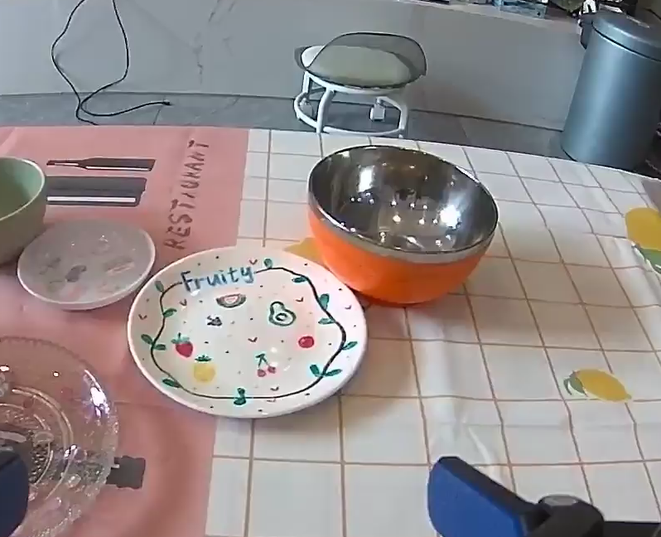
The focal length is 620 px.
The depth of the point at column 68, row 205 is 0.46 meters.
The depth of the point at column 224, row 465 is 0.31 meters.
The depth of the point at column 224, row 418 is 0.33 meters.
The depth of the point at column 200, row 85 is 1.53 meters.
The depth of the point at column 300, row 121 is 1.47 meters.
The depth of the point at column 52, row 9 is 1.36 meters.
